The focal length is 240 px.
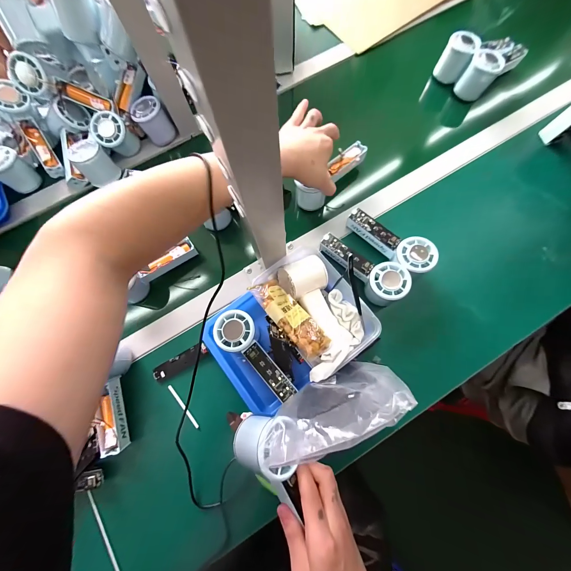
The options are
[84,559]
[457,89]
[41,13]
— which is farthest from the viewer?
[457,89]

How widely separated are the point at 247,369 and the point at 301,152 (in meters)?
0.327

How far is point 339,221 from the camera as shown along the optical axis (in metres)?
0.437

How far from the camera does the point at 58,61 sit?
444 millimetres

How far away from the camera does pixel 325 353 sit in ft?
1.029

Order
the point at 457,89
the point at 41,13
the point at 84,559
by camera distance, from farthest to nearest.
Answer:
1. the point at 457,89
2. the point at 41,13
3. the point at 84,559

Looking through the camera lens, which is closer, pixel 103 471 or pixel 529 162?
pixel 103 471

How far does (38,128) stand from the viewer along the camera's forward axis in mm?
437

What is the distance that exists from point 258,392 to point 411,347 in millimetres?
334

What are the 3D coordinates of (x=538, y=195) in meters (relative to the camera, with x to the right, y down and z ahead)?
(0.456, -0.163, 0.436)

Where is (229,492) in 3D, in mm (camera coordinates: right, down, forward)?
(-80, 295, 345)

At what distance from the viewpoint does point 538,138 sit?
0.474 m

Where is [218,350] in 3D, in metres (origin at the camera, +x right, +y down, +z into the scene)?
(-0.103, 0.100, 0.370)

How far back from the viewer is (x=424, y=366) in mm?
478

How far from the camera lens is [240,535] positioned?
33.0 cm

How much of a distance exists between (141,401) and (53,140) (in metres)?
0.504

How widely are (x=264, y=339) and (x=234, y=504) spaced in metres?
0.230

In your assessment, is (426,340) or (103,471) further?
(426,340)

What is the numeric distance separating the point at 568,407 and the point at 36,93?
106.9 centimetres

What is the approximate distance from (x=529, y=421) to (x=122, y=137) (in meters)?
0.934

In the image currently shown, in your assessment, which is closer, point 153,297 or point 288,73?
point 153,297

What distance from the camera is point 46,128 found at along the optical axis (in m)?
0.455

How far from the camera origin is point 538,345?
0.483m
